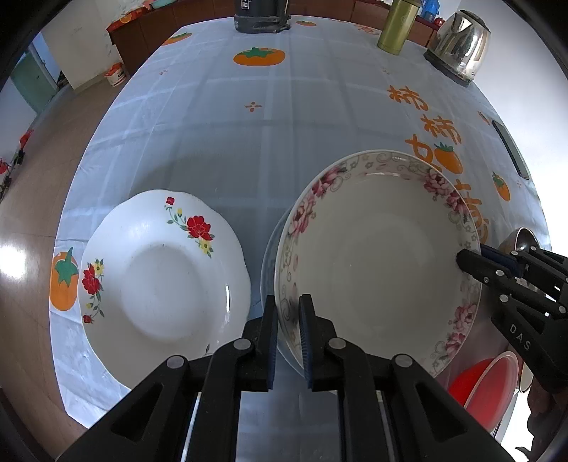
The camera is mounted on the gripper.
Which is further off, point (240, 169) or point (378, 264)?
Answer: Point (240, 169).
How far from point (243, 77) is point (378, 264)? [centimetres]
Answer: About 30.9cm.
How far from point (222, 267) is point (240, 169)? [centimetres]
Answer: About 10.2cm.
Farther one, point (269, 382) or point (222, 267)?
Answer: Point (222, 267).
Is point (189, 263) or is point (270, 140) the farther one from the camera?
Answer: Point (270, 140).
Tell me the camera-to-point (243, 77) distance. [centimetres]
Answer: About 24.8cm.
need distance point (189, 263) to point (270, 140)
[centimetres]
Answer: About 14.9cm.
